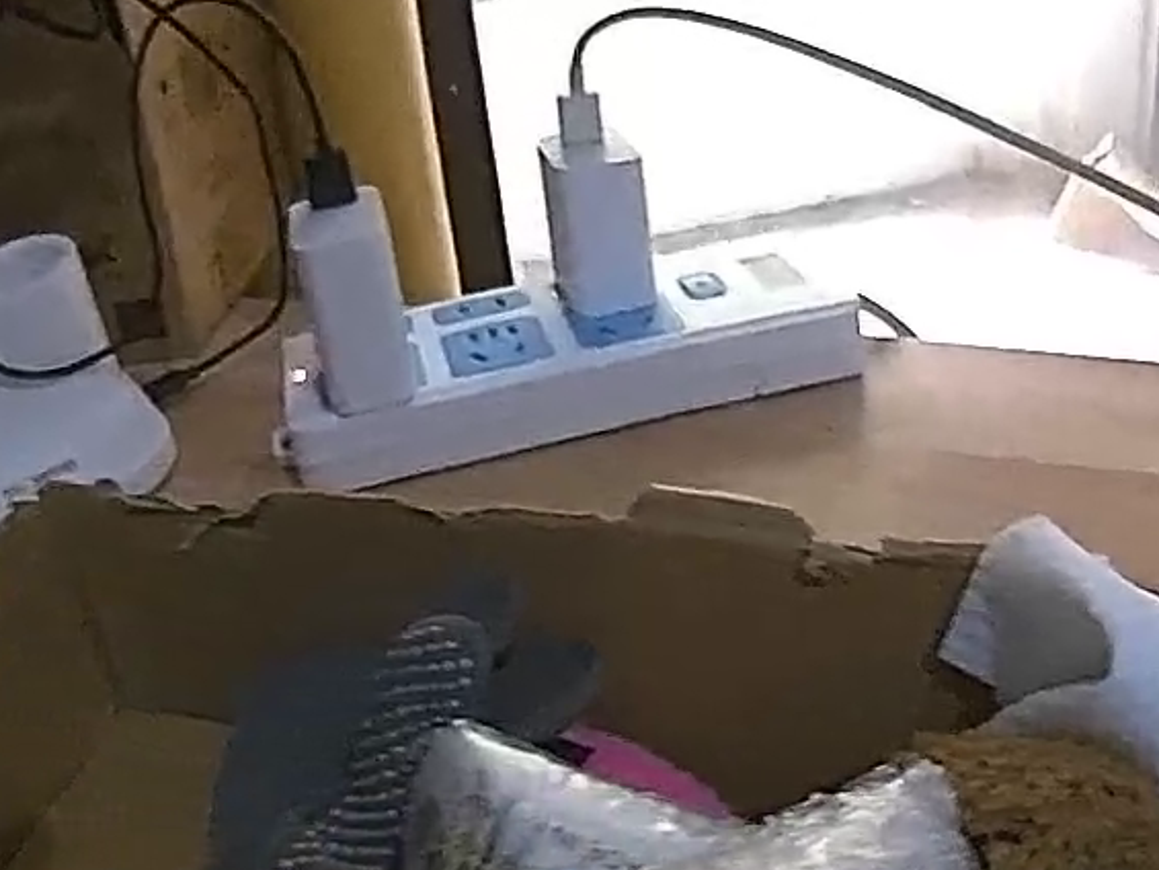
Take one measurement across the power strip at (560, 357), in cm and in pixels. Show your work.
Real size: about 18.6 cm
Endpoints: (283, 420), (847, 293)
Size in the image = sqrt((847 - 283)^2 + (420 - 293)^2) = 578 px
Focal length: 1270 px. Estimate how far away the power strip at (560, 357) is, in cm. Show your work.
Distance from the camera = focal length * real size / size in the image = 1270 * 18.6 / 578 = 40.9 cm
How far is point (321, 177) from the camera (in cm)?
35.3
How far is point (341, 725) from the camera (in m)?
0.26
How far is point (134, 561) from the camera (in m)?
0.28
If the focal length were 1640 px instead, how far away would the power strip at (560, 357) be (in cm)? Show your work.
Distance from the camera = focal length * real size / size in the image = 1640 * 18.6 / 578 = 52.8 cm
